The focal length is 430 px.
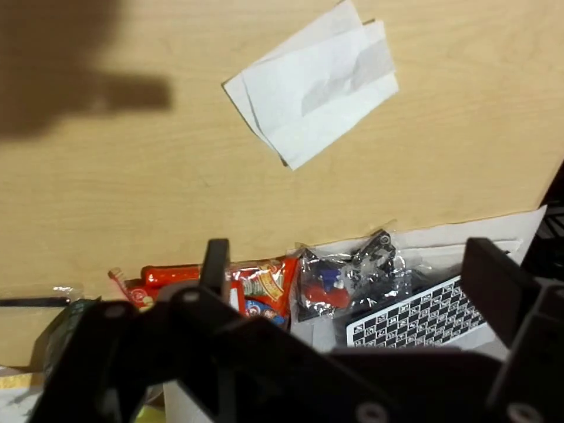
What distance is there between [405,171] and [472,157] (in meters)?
0.10

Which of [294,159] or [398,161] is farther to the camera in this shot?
[398,161]

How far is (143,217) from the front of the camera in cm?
49.4

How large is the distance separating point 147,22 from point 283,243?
315 millimetres

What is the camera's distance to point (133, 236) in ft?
1.66

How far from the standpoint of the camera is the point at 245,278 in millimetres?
590

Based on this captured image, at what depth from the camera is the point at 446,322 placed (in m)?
0.75

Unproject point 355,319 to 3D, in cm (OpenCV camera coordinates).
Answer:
(11.4, 16.8, 67.6)

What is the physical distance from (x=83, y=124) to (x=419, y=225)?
0.46m

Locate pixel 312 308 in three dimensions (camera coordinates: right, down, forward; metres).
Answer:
(0.047, 0.150, 0.666)

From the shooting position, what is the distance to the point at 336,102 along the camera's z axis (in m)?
0.48

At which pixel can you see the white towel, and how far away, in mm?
(313,88), 459 mm

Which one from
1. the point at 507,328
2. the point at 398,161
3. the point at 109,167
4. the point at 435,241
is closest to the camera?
the point at 507,328

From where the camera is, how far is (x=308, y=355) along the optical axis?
0.09m

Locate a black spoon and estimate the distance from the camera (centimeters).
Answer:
[8, 302], 51.2 centimeters

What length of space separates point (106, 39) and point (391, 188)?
1.246 ft

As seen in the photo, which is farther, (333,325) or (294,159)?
(333,325)

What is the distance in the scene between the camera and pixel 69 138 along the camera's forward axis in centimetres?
41.8

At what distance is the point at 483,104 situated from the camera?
21.06 inches
